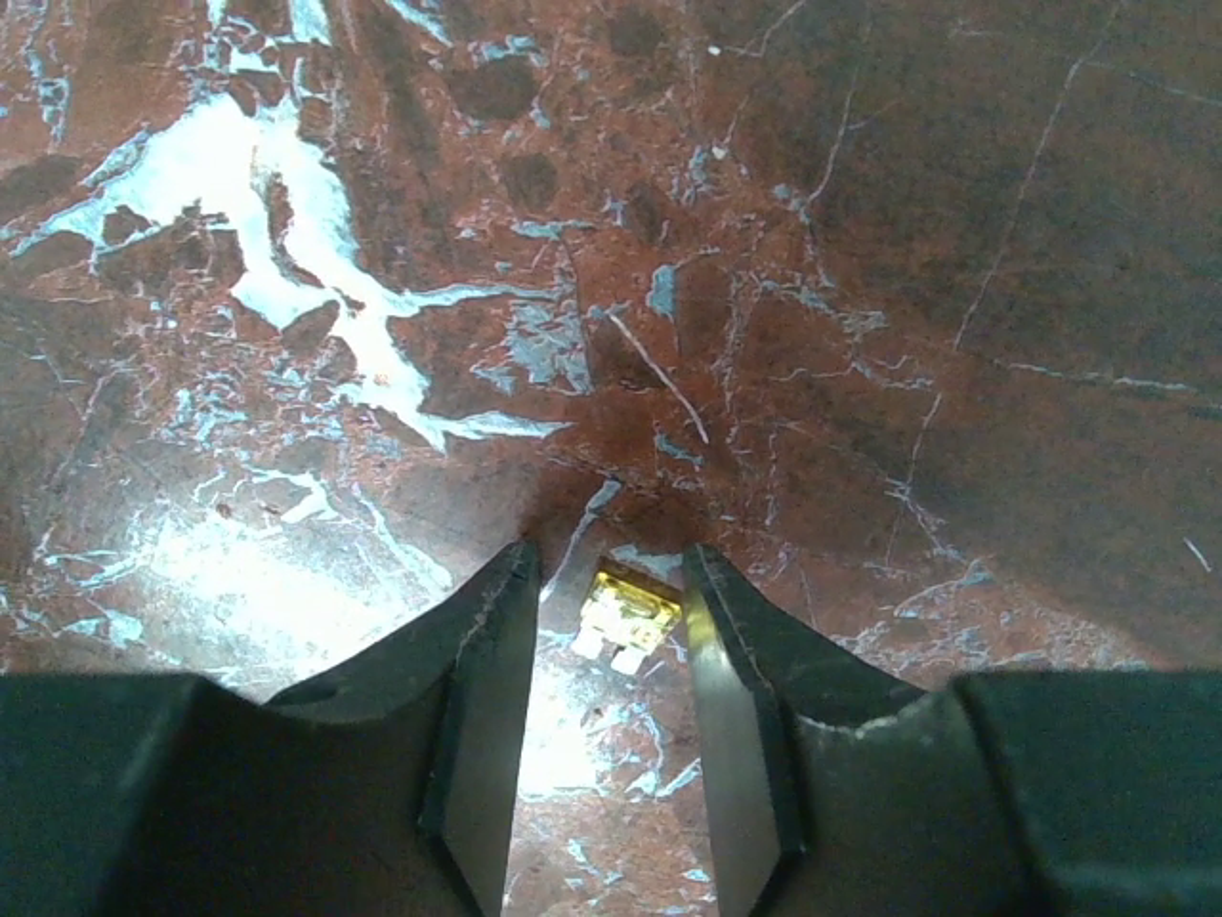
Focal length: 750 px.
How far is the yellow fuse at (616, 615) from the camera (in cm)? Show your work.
Physical size: about 1.8 cm
Opposite edges: (585, 602), (664, 636)
Size in pixels = sqrt((664 - 585)^2 + (636 - 602)^2) = 86 px
Distance from the camera = focal length * physical size / size in pixels = 750 * 1.8 / 86 = 15.7 cm
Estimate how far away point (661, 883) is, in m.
0.177
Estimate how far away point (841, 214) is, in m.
0.131
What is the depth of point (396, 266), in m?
0.134
